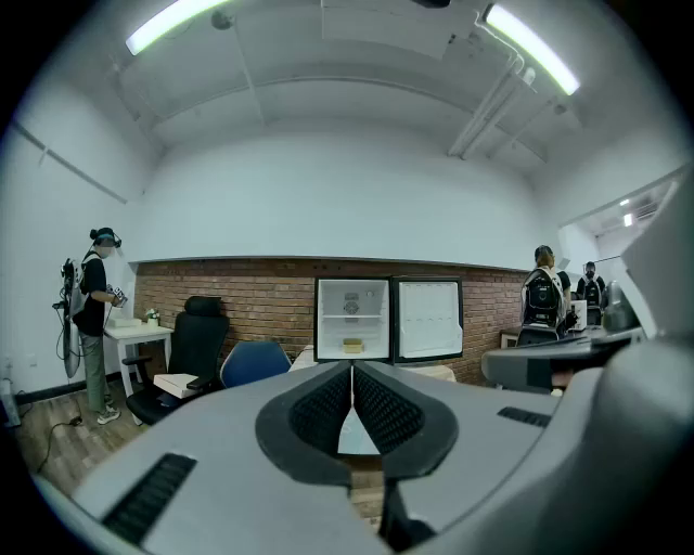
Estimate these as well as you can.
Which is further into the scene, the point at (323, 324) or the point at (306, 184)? point at (306, 184)
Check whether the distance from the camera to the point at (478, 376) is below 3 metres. yes
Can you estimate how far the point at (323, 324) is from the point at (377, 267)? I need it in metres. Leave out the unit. 0.68
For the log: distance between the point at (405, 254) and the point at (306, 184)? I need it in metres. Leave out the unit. 1.03
